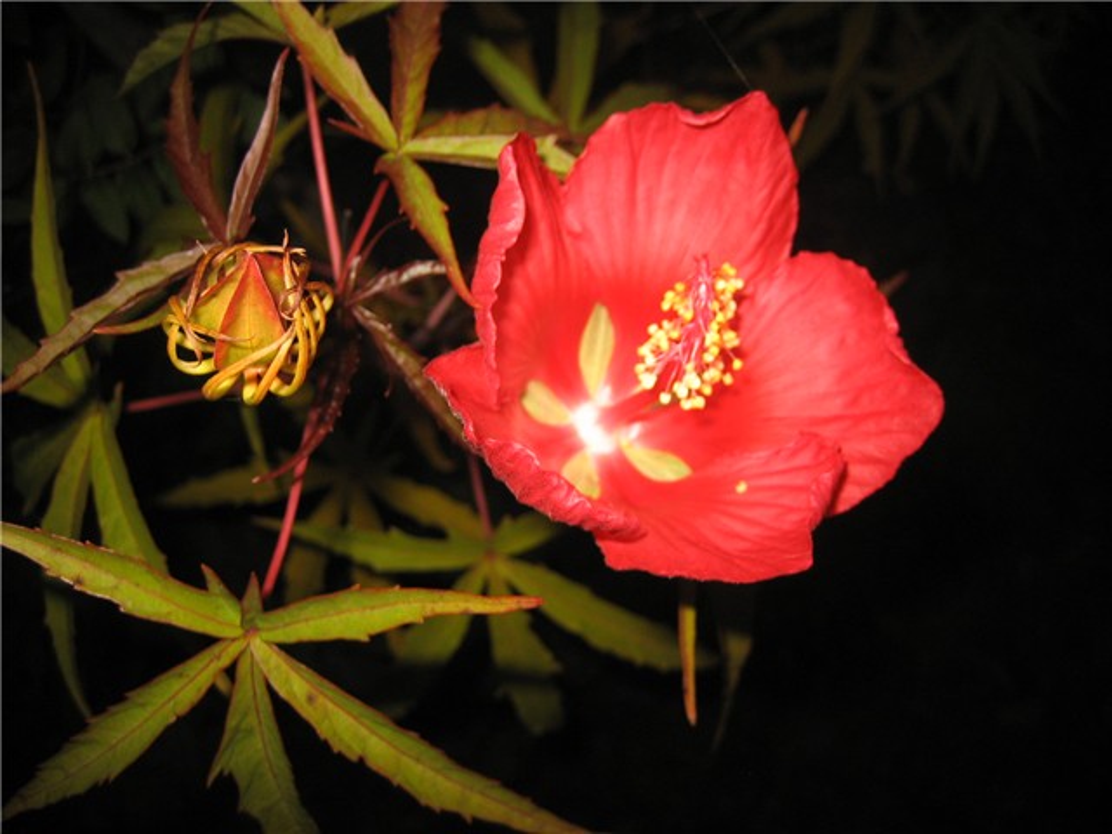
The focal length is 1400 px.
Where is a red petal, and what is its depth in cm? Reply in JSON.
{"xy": [831, 370], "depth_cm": 39.2}
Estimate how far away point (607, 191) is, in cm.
38.1
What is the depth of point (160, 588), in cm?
32.6
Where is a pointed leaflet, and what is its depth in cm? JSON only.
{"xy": [49, 251], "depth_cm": 35.4}
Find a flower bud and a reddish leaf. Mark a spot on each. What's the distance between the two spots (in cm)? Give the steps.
Flower bud: pixel (249, 322), depth ≈ 30.7 cm
Reddish leaf: pixel (191, 152), depth ≈ 34.3 cm
Offset in the image plane ≈ 4.9 cm
Depth offset = 34.3 - 30.7 = 3.6 cm
Straight-line distance = √(offset in the image plane² + depth offset²) = √(4.9² + 3.6²) = 6.1 cm
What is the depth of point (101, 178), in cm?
44.5
